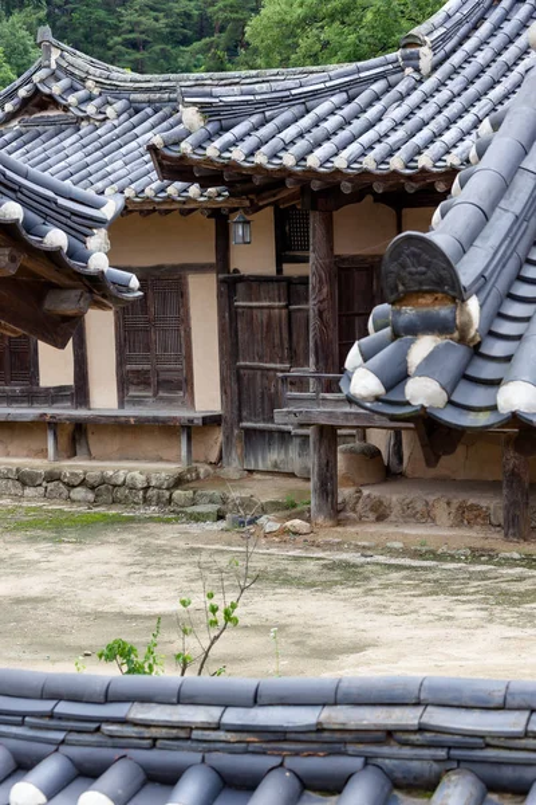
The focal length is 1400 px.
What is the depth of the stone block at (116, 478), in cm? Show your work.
Edge pixels: (103, 476), (126, 476)
Real size ≈ 27.8 cm
Size in pixels = 126 − 103 = 23 px
Distance from the camera = focal length × real size ÷ size in pixels = 1400 × 27.8 ÷ 23 = 1692.2 cm
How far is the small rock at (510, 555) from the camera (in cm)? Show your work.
Edge pixels: (497, 556), (522, 556)
Real size ≈ 23.8 cm
Size in pixels = 522 − 497 = 25 px
Distance from the camera = focal length × real size ÷ size in pixels = 1400 × 23.8 ÷ 25 = 1332.8 cm
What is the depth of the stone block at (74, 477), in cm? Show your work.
Edge pixels: (61, 478), (85, 478)
Real size ≈ 29.4 cm
Size in pixels = 85 − 61 = 24 px
Distance from the camera = focal length × real size ÷ size in pixels = 1400 × 29.4 ÷ 24 = 1715.0 cm
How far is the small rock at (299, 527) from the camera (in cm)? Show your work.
Edge pixels: (283, 524), (312, 530)
Real size ≈ 30.5 cm
Size in pixels = √((312 − 283)² + (530 − 524)²) = 30 px
Distance from the camera = focal length × real size ÷ size in pixels = 1400 × 30.5 ÷ 30 = 1423.3 cm
